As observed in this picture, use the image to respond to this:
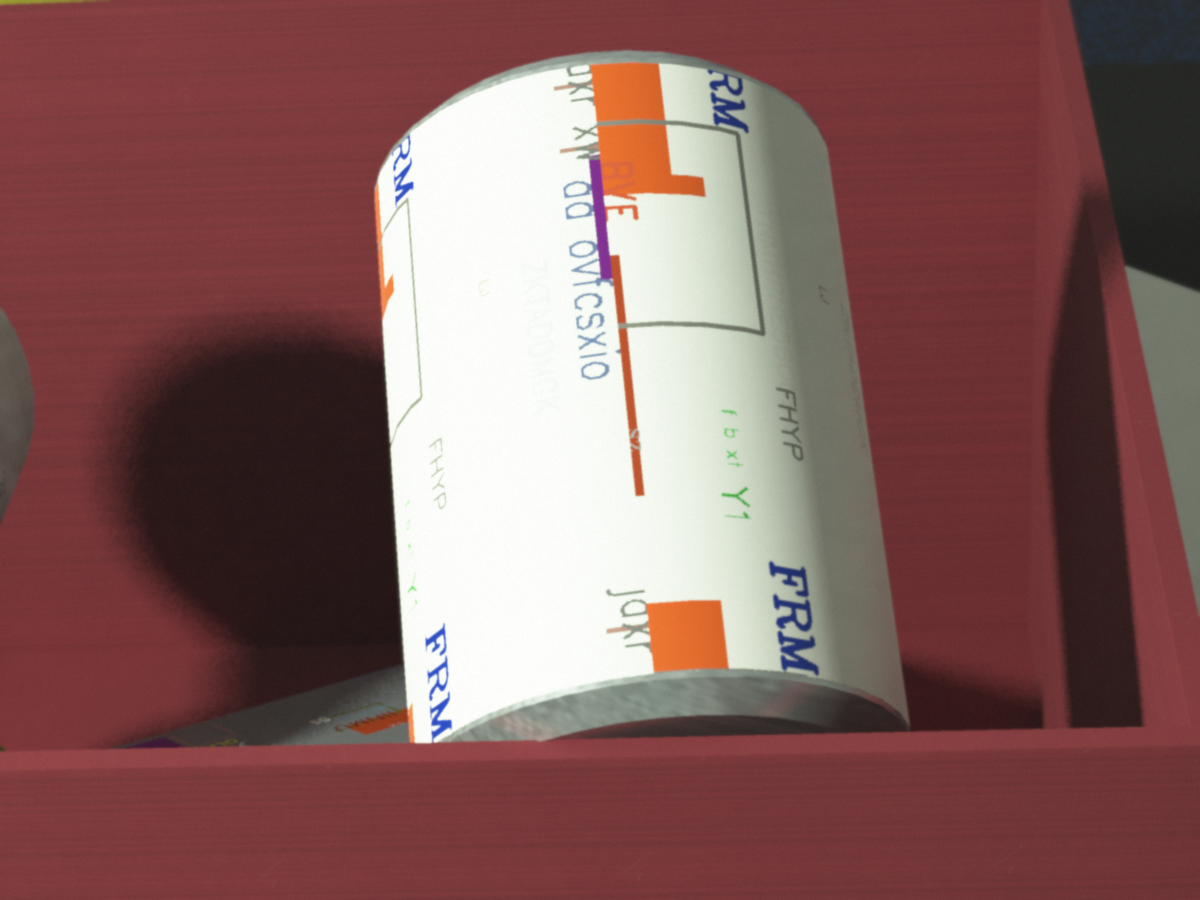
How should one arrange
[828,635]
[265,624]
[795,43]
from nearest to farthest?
[828,635], [795,43], [265,624]

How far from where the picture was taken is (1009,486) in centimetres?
70.0

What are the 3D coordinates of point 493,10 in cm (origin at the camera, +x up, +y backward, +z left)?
(9.2, -64.1, 2.2)

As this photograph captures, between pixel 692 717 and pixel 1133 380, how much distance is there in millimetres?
115

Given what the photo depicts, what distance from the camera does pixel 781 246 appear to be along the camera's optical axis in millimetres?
461

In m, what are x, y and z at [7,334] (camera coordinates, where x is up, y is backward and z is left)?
(0.022, -0.580, 0.112)

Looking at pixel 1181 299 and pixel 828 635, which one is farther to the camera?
pixel 1181 299

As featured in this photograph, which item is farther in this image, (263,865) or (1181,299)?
(1181,299)

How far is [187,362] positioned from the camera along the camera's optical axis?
0.691 m

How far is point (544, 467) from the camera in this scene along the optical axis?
0.437 metres

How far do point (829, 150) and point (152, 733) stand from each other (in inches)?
8.14

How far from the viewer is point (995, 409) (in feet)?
2.260

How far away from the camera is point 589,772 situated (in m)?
0.423

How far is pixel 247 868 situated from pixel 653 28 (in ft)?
0.857

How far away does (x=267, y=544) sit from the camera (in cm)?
71.7

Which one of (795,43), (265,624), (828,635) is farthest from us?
(265,624)

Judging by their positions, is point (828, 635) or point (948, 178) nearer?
point (828, 635)

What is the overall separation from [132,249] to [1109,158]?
1.184ft

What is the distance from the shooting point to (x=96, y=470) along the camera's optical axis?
707 millimetres

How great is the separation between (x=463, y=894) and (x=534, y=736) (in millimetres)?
28

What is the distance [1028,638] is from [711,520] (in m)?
0.301

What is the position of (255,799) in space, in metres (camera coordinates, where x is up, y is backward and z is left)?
(-0.049, -0.428, 0.048)

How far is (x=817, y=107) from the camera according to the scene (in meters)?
0.650
